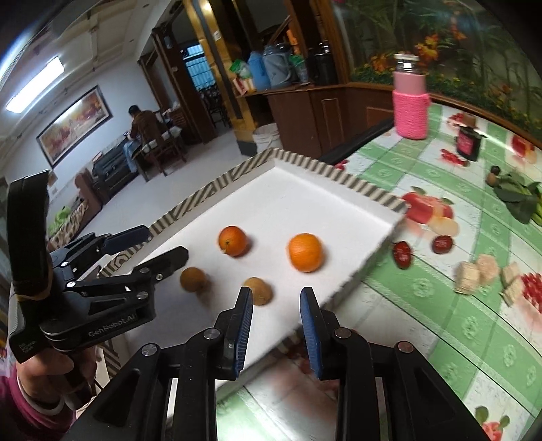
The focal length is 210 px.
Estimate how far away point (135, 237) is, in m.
0.185
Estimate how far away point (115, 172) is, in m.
3.161
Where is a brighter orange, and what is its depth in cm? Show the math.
Location: (305, 251)
Endpoints: (301, 233), (310, 271)
Span in the image = √((310 - 301)² + (271 - 233)²) = 39 px
Real span ≈ 3.5 cm
Distance = focal length · real span / span in the image = 210 · 3.5 / 39 = 18.8 cm
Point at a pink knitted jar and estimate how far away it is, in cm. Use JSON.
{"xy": [411, 115], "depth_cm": 29.2}
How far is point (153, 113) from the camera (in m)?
2.203
